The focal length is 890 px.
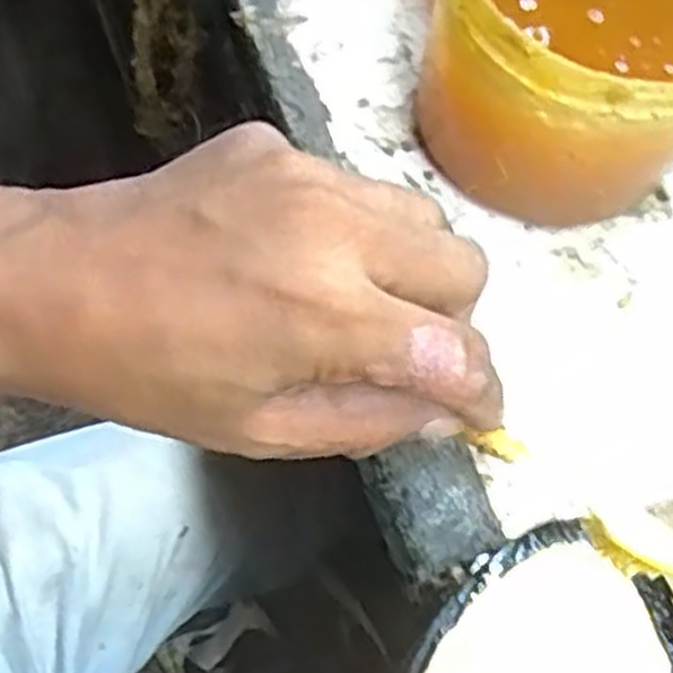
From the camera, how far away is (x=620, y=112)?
310 mm

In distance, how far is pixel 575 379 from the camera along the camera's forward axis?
0.345 m

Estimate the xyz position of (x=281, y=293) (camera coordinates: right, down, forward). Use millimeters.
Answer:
(-14, -10, 227)

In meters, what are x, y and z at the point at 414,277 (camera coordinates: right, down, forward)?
(0.022, -0.015, 0.251)

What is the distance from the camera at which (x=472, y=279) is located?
26.0 centimetres

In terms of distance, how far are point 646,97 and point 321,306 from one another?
0.151m

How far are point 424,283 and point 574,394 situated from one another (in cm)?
11.7

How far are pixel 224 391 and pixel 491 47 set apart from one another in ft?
0.518

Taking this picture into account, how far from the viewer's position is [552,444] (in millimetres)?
330

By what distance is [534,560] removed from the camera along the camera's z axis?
288mm

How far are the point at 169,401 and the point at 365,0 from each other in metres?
0.257

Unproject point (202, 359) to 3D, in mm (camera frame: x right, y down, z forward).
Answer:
(-34, 7, 229)

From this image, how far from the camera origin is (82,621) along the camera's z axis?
447 millimetres

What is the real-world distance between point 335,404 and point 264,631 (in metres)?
0.757

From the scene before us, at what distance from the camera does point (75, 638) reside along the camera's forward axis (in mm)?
446

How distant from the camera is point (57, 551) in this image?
45.4 centimetres

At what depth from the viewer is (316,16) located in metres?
0.419
